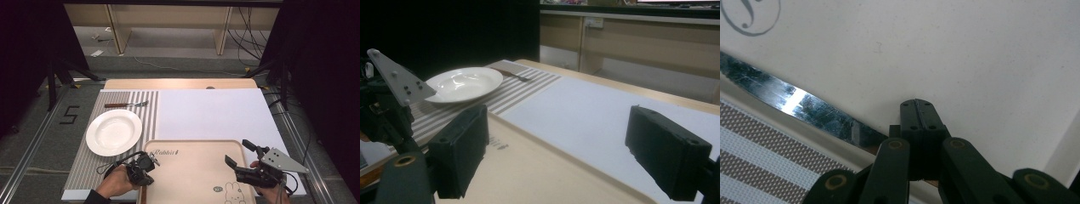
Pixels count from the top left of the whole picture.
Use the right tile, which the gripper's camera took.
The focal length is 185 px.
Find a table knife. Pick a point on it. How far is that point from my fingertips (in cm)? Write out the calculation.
Where the fingertips would meet: pixel (915, 114), depth ≈ 11.4 cm
Table knife: pixel (796, 104), depth ≈ 10.2 cm
Ahead = object depth − fingertip depth = 10.2 − 11.4 = -1.2 cm
Right of the fingertips ≈ -6.7 cm
Down from the fingertips ≈ -0.6 cm
Straight-line distance = √(ahead² + right² + down²) = √((-1.2)² + (-6.7)² + (-0.6)²) = 6.8 cm
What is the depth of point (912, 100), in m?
0.11
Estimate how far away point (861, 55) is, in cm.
10.6
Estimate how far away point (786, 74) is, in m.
0.10
